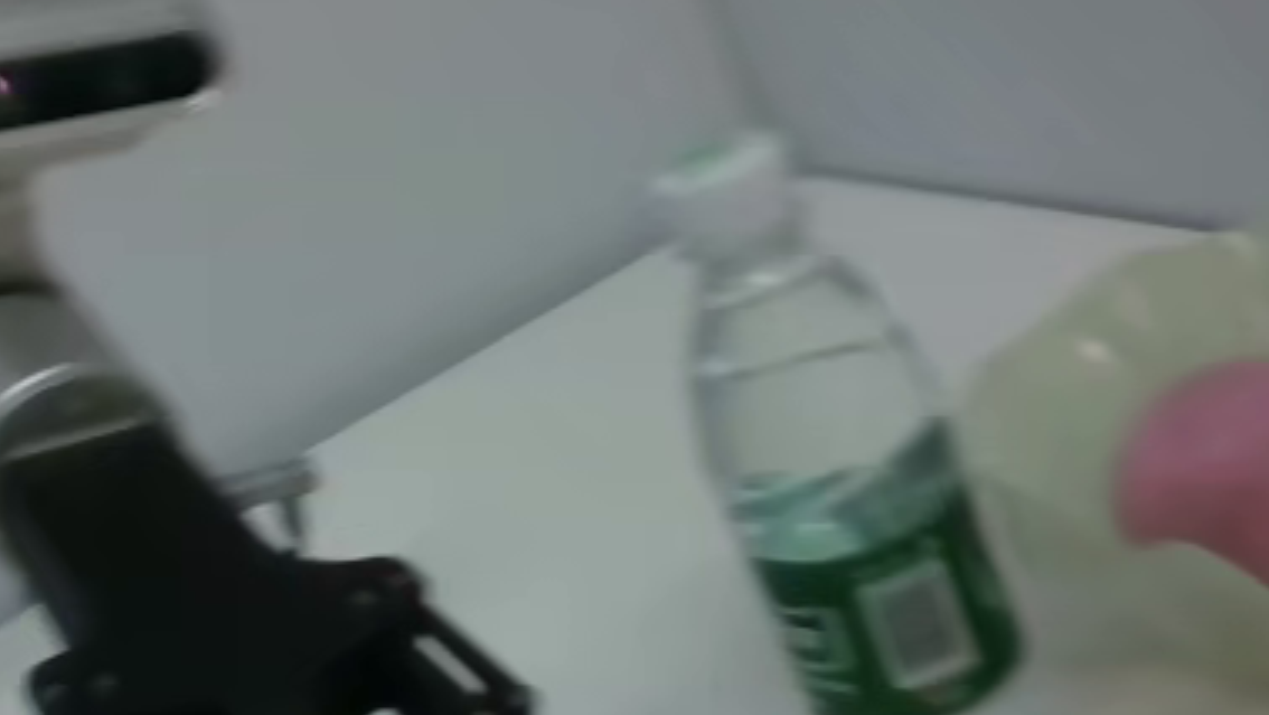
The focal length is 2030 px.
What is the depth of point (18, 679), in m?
0.86
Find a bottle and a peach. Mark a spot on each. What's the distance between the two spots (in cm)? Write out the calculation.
Bottle: pixel (851, 542), depth ≈ 49.0 cm
Peach: pixel (1253, 468), depth ≈ 51.5 cm
Offset in the image plane ≈ 10.7 cm
Depth offset = 51.5 - 49.0 = 2.5 cm
Distance = sqrt(offset in the image plane^2 + depth offset^2) = sqrt(10.7^2 + 2.5^2) = 11.0 cm
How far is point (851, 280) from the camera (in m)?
0.49
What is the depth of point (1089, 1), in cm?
74.4
